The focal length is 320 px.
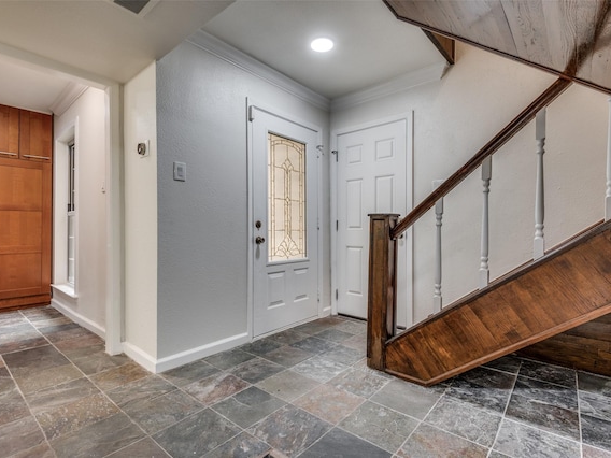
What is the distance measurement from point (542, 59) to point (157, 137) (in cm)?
217

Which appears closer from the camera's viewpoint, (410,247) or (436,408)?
(436,408)

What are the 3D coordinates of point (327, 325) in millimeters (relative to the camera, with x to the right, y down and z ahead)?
(225, 974, 3213)

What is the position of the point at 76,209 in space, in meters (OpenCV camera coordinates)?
(-2.41, -0.21, 3.40)

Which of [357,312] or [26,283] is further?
[26,283]

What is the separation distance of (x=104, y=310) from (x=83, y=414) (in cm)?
138

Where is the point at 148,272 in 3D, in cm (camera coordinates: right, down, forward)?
(-109, 30, 224)

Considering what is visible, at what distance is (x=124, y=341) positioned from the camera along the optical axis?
251cm

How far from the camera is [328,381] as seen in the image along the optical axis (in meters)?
2.04

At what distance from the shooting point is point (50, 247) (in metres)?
4.16

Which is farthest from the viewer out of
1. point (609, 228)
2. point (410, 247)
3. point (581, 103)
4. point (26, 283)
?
point (26, 283)

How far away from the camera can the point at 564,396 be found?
1.82 meters

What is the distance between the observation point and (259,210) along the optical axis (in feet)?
9.23

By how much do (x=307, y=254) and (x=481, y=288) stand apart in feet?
6.04

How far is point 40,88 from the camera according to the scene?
3421mm

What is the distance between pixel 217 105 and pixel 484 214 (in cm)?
204

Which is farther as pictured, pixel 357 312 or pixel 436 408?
pixel 357 312

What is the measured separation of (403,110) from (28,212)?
4.55 m

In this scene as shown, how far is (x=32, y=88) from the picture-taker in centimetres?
342

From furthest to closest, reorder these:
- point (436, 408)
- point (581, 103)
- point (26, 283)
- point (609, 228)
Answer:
point (26, 283)
point (581, 103)
point (436, 408)
point (609, 228)

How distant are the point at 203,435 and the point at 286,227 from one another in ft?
6.29

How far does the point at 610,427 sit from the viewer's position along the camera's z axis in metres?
1.52

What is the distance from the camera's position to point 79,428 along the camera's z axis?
1.58 metres
